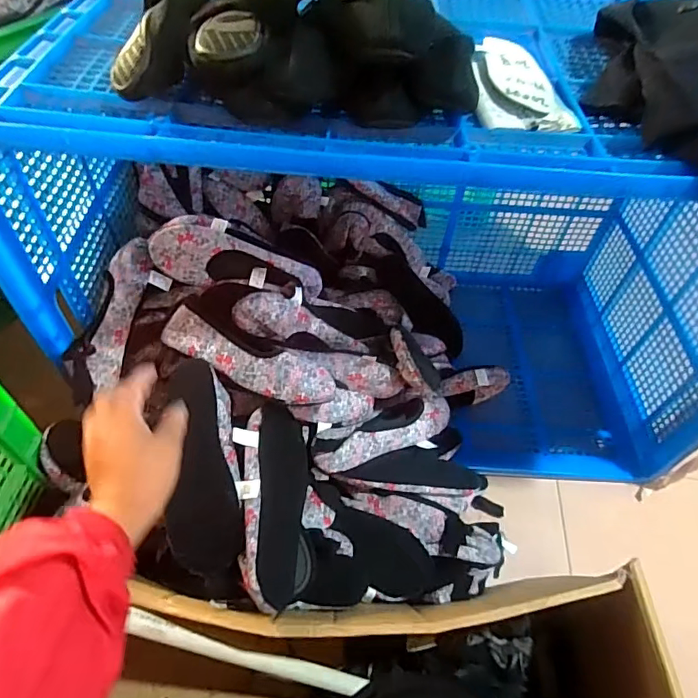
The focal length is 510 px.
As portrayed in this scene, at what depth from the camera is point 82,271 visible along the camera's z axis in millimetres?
742

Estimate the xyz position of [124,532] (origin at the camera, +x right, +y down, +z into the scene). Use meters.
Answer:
(-0.173, 0.141, 0.390)

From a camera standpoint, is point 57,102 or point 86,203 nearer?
point 57,102

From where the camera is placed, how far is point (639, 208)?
3.443 ft

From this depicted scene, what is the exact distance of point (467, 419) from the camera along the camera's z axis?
102.3 centimetres

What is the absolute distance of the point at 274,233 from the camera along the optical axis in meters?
1.06

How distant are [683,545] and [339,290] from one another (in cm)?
106.0

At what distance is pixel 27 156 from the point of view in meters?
0.59

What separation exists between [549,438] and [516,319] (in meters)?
0.36

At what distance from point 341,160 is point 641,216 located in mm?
827

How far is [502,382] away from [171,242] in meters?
0.67

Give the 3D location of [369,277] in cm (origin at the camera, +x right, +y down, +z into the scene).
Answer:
(4.6, -15.7, 111.5)

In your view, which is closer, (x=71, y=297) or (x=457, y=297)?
(x=71, y=297)

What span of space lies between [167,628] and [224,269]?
0.47m

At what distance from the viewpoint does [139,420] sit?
0.45m

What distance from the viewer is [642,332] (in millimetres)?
1032

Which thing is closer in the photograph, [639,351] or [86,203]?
[86,203]

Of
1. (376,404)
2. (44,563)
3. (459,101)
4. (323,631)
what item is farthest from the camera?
(376,404)

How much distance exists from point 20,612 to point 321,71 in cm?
50.2

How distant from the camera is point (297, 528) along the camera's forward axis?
2.090 feet

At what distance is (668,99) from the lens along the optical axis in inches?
19.69

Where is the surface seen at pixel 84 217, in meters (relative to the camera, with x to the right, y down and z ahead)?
(-0.386, -0.192, 0.739)

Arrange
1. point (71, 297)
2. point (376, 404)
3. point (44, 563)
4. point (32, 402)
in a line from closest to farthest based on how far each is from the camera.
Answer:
point (44, 563) → point (71, 297) → point (376, 404) → point (32, 402)
